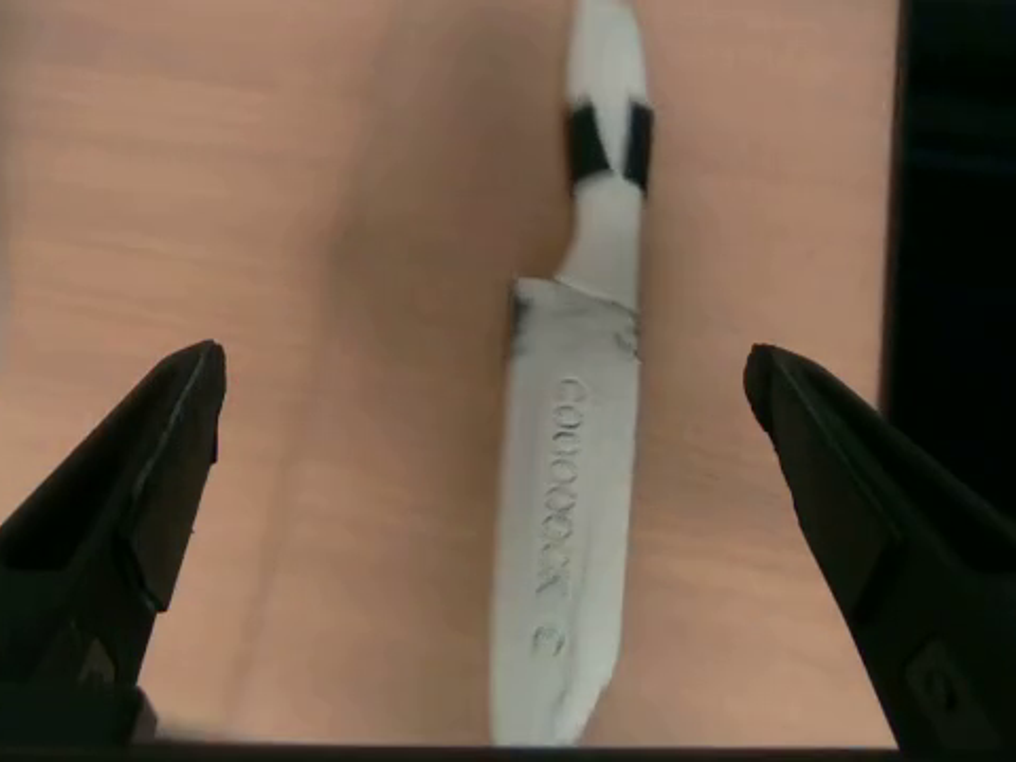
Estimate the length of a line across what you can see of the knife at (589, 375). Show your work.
Physical span ≈ 4.6 cm
Opposite edges: (511, 369), (638, 379)
Apparent span = √((638 - 511)² + (379 - 369)²) = 127 px
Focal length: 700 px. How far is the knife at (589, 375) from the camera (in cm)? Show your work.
Depth = focal length × physical span / apparent span = 700 × 4.6 / 127 = 25.4 cm
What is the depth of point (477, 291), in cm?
28.0
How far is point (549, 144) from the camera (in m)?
0.299
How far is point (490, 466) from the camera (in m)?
0.260
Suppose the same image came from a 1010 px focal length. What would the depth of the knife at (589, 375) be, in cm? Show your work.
Depth = focal length × physical span / apparent span = 1010 × 4.6 / 127 = 36.6 cm
